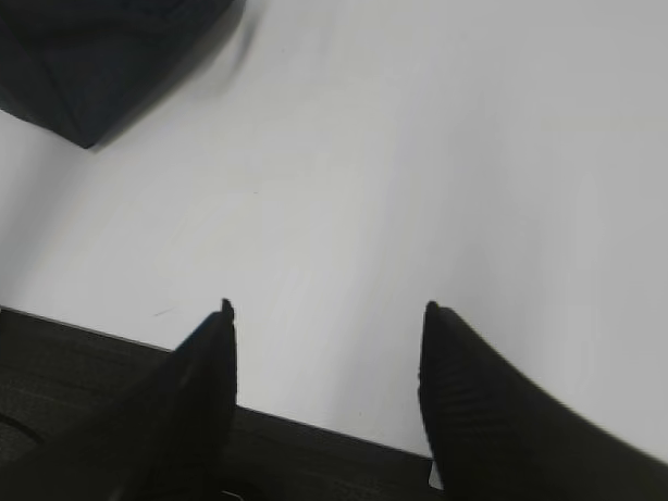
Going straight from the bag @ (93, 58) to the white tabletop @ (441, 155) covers 11 in.
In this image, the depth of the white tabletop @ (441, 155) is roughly 18 in.
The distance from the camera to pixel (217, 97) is 19 in.
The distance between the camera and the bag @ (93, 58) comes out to 15 in.
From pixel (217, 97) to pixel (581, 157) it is 13 in.
